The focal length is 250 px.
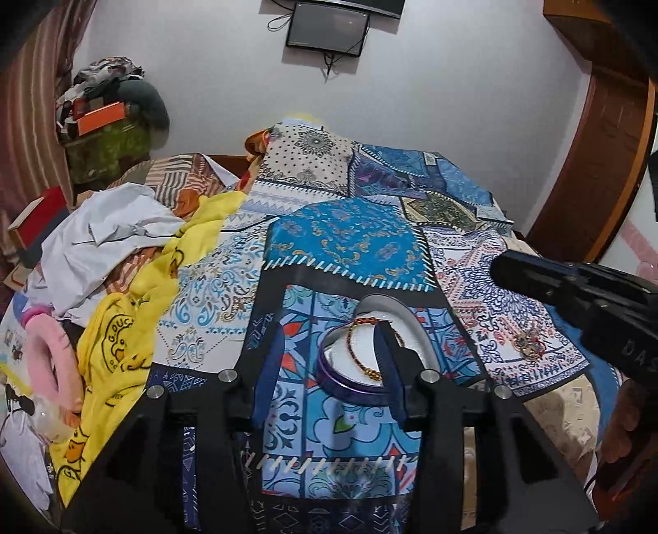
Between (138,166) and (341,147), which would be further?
(138,166)

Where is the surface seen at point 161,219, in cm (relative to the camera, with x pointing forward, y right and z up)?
(54.0, -43.3, 11.6)

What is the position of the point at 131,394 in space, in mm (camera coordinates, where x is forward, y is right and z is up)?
(186, -220, -143)

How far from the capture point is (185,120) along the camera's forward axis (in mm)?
1184

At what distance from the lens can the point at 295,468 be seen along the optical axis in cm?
13.2

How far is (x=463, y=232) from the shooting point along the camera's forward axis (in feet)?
1.40

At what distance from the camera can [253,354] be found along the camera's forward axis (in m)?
0.09

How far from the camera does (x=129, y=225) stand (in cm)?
46.8

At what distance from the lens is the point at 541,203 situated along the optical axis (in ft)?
5.41

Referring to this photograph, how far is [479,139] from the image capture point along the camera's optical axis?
1362mm

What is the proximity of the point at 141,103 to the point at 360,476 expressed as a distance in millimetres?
1669

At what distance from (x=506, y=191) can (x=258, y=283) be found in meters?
2.14

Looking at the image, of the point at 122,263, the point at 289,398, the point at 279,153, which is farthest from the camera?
the point at 279,153

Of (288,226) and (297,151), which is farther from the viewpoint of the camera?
(297,151)

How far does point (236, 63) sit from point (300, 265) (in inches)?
56.27

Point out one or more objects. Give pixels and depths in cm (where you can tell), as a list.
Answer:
- crumpled white cloth [103,242]
- red-and-gold braided thread bracelet [364,349]
- yellow duck-print garment [119,349]: 29.9 cm
- blue patchwork quilt [350,242]: 33.7 cm
- pink plush ring [45,353]
- small gold-and-red ornament [527,341]: 20.7 cm

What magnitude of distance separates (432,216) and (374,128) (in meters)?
1.12

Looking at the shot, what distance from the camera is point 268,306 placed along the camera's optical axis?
23.9cm
